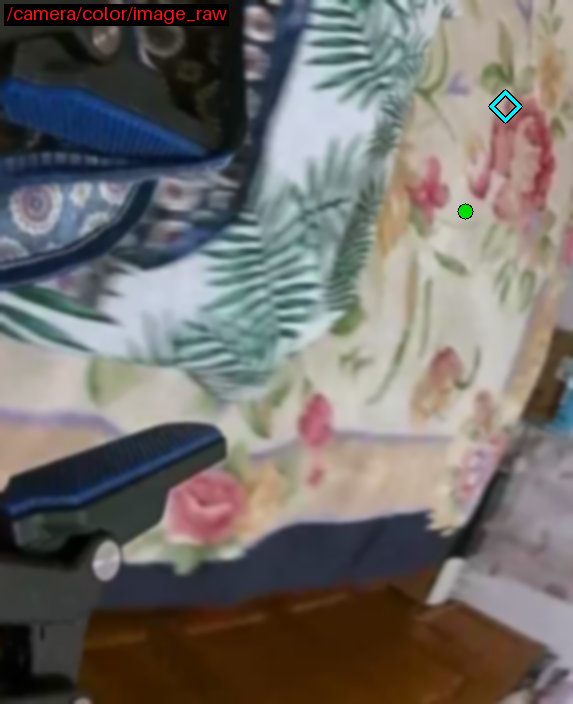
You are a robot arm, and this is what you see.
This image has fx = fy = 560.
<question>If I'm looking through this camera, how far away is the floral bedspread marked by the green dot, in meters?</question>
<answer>Its depth is about 0.881 m.</answer>
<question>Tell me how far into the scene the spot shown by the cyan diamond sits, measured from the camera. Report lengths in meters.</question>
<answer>It's 0.860 m away.</answer>
